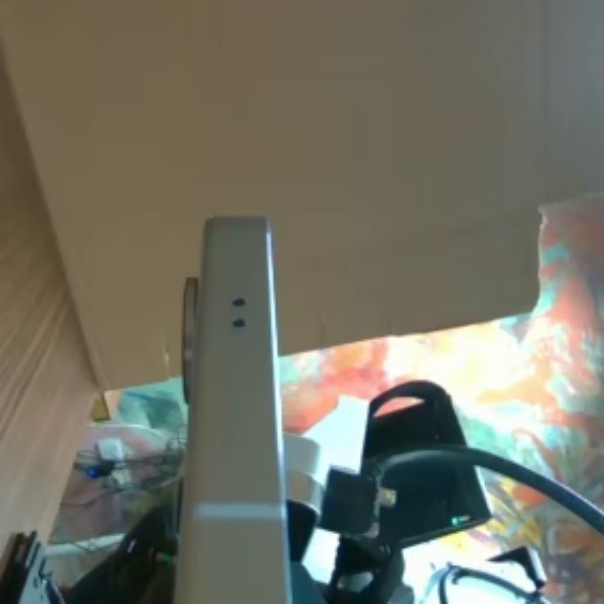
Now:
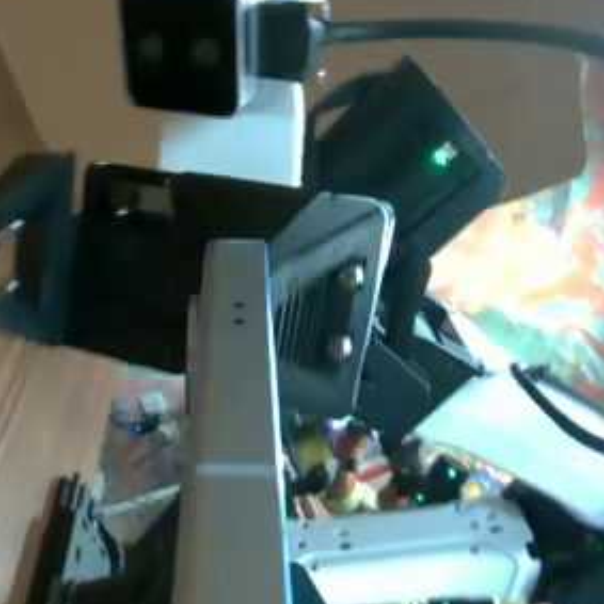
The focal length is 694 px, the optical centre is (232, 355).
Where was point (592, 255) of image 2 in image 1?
[548, 365]
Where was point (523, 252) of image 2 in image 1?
[485, 354]
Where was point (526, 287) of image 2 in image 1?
[483, 386]
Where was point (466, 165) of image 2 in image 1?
moved
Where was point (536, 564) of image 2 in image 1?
out of view
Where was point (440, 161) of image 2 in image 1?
moved
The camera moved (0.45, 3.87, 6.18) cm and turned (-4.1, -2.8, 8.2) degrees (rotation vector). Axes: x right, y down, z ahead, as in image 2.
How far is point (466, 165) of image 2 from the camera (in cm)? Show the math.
Match in image 1: it moved, so can't triangulate
Depth ≈ 27.0 cm
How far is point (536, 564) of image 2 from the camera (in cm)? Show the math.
Match in image 1: out of view, so can't triangulate
Depth ≈ 44.5 cm
